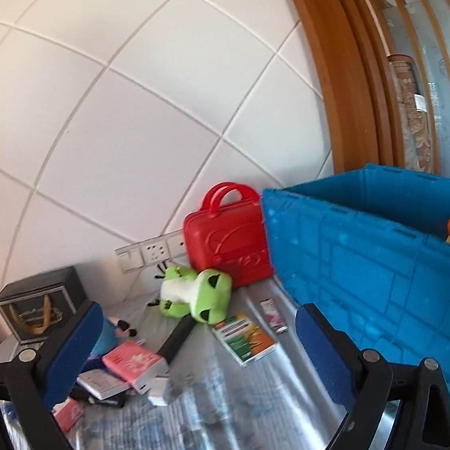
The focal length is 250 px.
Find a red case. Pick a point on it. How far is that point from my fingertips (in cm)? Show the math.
Where the fingertips would meet: at (196, 298), depth ≈ 13.1 cm
Red case: at (225, 239), depth ≈ 64.0 cm
Ahead = object depth - fingertip depth = 64.0 - 13.1 = 50.9 cm
Right of the fingertips ≈ 7.6 cm
Down from the fingertips ≈ -2.1 cm
Total distance = √(ahead² + right² + down²) = √(50.9² + 7.6² + (-2.1)²) = 51.5 cm
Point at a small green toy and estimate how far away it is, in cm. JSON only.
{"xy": [203, 295], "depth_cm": 56.9}
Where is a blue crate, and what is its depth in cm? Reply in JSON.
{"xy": [357, 242], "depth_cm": 28.1}
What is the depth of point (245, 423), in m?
0.322
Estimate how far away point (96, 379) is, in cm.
42.0
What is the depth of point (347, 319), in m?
0.329
